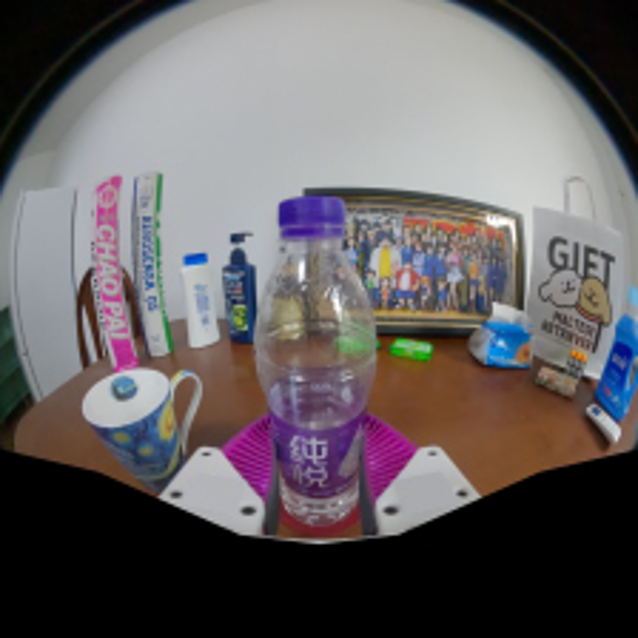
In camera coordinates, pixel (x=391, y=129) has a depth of 20.4in.
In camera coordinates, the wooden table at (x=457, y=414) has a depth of 11.4in.
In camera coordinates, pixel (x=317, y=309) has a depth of 3.7in.
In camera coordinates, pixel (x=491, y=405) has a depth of 11.5in.
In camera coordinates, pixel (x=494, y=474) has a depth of 6.9in.
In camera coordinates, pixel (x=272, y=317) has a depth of 3.9in.
